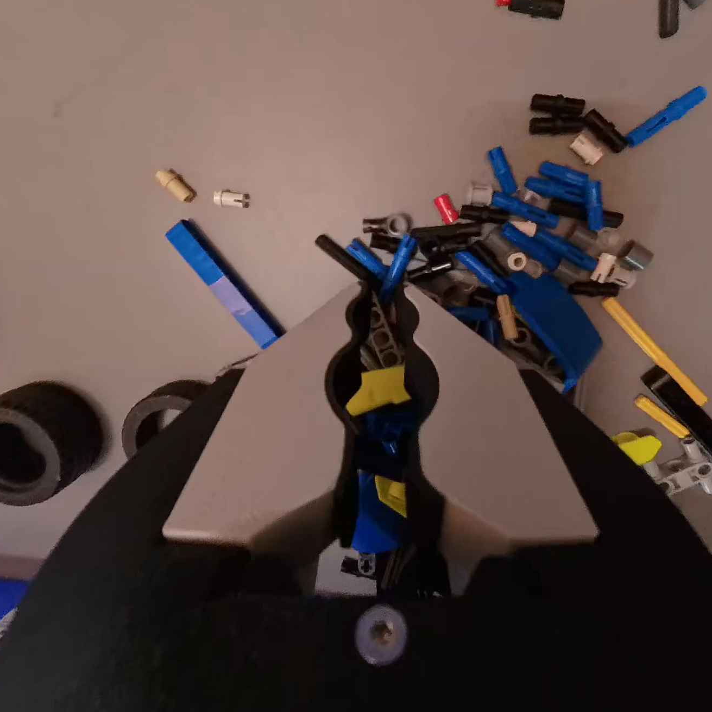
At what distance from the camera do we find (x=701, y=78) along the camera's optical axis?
0.125 m

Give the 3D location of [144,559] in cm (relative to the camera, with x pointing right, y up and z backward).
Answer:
(-2.9, -2.8, -6.5)

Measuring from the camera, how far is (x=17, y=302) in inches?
7.02

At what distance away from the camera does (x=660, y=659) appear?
0.166ft

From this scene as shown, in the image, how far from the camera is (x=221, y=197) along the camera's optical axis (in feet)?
0.496

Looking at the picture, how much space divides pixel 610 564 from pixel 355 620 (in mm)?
36

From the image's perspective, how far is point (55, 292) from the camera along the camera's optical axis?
0.175m

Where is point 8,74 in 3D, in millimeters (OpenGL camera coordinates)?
(-116, 96, -151)

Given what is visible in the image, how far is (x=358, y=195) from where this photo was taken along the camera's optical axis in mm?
150

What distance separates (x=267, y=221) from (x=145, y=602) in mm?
126

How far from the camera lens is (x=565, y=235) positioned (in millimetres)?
145

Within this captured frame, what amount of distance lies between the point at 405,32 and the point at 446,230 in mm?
63

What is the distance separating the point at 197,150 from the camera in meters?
0.152

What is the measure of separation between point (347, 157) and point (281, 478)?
114 millimetres

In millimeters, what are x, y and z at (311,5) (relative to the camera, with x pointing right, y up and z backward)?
(-13, 111, -133)

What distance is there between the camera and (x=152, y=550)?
0.217ft
